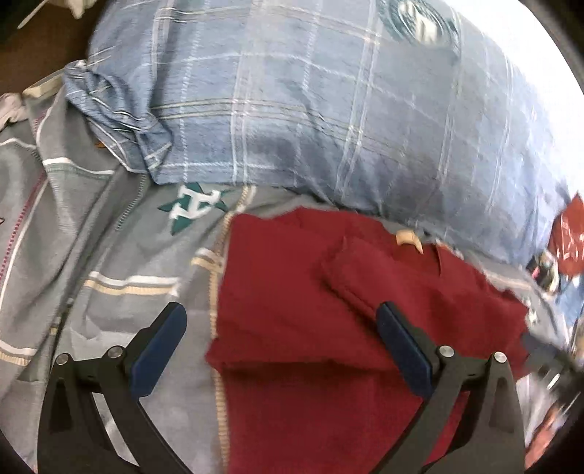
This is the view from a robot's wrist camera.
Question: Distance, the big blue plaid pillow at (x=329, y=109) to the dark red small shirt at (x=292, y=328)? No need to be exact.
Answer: 241 mm.

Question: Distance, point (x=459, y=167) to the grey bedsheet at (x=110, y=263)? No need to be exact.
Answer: 475 mm.

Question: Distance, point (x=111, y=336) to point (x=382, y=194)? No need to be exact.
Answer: 356 mm.

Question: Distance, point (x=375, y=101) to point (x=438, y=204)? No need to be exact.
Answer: 189 mm.

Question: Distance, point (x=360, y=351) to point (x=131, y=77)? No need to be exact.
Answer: 376 mm.

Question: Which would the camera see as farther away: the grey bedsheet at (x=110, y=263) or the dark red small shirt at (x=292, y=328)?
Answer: The grey bedsheet.

